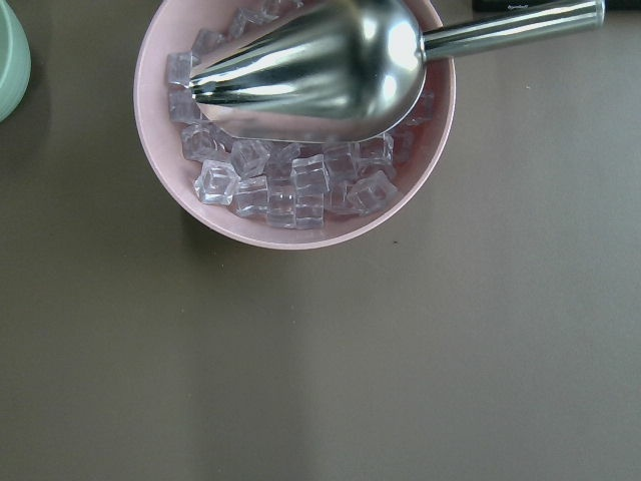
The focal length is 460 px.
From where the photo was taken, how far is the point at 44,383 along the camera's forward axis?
15.16 inches

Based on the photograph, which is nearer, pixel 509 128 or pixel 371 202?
pixel 371 202

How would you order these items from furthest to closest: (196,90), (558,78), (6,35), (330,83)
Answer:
(558,78) > (6,35) > (196,90) > (330,83)

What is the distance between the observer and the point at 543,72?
37.5 cm

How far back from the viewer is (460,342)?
37.0cm

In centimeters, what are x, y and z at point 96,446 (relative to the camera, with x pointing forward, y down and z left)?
(38.1, 17.1, 18.6)

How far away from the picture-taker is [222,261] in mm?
382

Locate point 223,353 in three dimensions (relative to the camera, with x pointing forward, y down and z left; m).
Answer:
(0.379, 0.094, 0.080)

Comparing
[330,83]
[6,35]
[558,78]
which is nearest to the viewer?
[330,83]

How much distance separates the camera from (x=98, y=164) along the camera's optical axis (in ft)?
1.28

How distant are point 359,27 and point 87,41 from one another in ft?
0.86

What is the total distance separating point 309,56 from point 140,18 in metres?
0.21

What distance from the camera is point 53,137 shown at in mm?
392

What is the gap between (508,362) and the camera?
0.37 m

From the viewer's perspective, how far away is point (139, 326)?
1.257ft

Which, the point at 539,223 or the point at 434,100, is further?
the point at 539,223

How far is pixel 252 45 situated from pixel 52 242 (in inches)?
9.57

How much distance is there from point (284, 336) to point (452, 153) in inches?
7.92

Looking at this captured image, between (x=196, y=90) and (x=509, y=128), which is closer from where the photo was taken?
(x=196, y=90)

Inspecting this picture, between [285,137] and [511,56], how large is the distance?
0.21 meters

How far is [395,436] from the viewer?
1.214ft

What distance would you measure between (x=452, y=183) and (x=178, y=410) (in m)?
0.29

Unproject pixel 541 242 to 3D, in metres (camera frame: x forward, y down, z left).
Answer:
(0.370, 0.002, -0.175)
